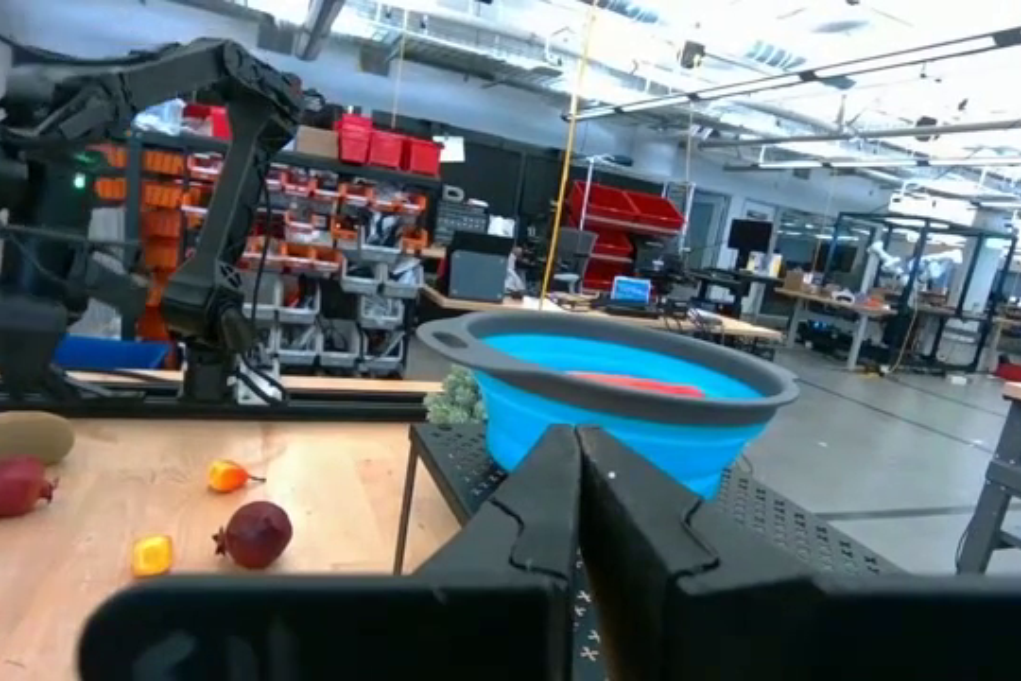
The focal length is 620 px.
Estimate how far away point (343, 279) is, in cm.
236.0
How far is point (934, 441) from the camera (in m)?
4.534
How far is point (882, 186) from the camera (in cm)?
601.0
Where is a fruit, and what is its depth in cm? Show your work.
Position in the image: (254, 538)
Edge pixels: (233, 515), (274, 556)
Span in the image = √((274 − 233)² + (556 − 515)²) = 58 px
Actual span ≈ 4.4 cm
Distance = focal length × actual span / span in the image = 620 × 4.4 / 58 = 47.0 cm
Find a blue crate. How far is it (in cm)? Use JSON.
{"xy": [82, 352], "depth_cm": 222.7}
